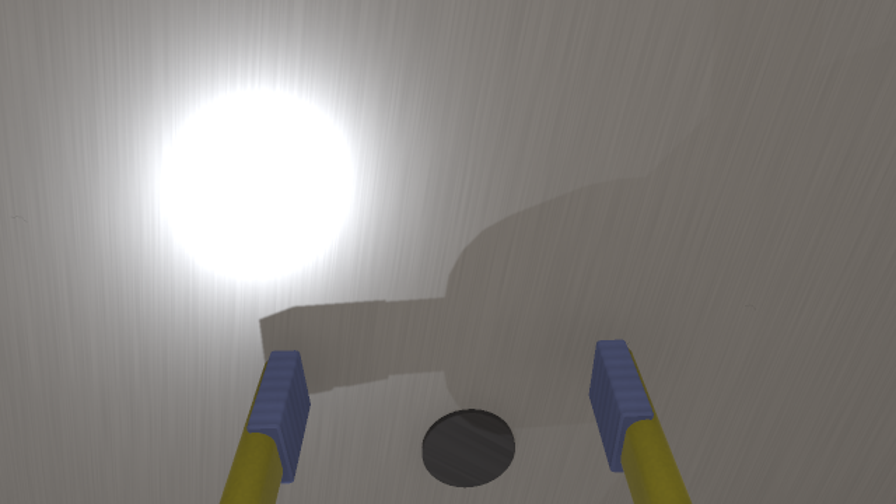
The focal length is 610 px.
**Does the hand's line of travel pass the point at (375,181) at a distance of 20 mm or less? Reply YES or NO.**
NO.

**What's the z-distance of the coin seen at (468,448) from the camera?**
150 mm.

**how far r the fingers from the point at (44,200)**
89 mm.

